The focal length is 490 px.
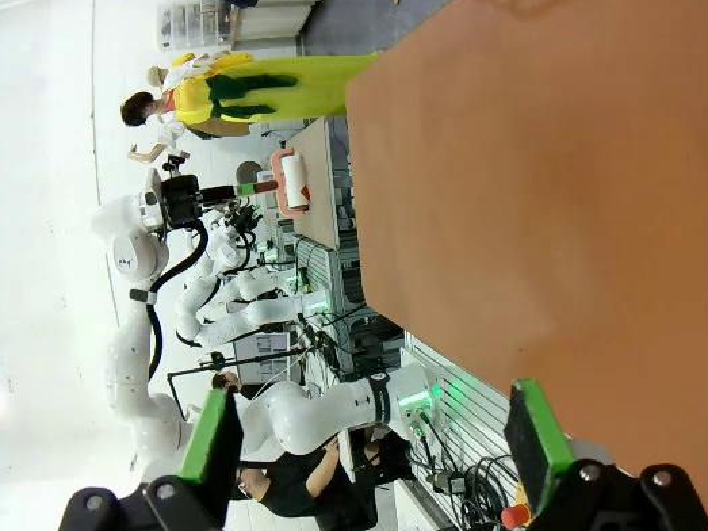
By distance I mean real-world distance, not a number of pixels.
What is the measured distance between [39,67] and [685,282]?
5.07 m

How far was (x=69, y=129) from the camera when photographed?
389.9cm

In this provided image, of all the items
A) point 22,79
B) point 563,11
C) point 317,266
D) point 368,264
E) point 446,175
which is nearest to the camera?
point 563,11

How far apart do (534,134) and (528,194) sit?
7.8cm

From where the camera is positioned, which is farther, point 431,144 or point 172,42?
point 172,42

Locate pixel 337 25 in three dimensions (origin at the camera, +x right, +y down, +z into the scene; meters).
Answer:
(-0.155, -2.027, 3.802)

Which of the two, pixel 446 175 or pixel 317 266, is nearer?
pixel 446 175

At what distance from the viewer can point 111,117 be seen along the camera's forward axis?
4.00 m

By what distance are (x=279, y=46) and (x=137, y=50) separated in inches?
54.47

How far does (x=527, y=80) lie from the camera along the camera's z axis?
56.0 centimetres

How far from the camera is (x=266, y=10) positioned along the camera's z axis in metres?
3.81

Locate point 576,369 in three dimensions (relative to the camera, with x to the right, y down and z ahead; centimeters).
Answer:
(26.6, 12.4, 53.7)

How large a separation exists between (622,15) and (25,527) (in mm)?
4790

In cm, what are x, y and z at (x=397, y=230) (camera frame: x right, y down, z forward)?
(9.7, -7.8, 110.0)

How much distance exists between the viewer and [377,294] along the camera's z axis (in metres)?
1.29

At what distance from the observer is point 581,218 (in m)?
0.50

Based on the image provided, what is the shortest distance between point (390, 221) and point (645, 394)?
77.4cm

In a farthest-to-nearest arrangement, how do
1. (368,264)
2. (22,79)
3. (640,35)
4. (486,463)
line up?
(22,79), (368,264), (486,463), (640,35)

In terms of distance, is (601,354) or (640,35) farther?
(601,354)

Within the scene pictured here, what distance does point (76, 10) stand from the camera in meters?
3.73

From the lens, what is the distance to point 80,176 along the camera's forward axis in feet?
13.07

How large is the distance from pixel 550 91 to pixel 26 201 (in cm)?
470.1

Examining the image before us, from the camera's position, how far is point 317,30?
4467 millimetres
